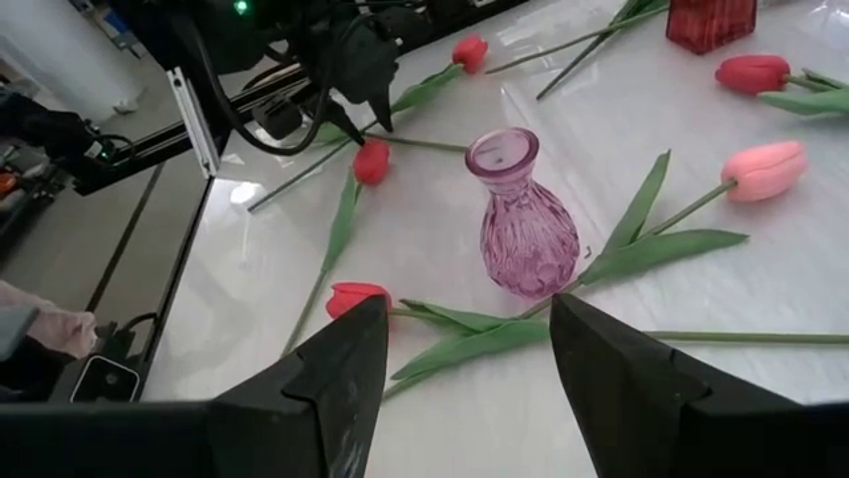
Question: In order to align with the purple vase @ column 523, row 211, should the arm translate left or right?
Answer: right

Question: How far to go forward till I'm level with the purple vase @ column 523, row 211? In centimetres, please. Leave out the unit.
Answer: 12.9

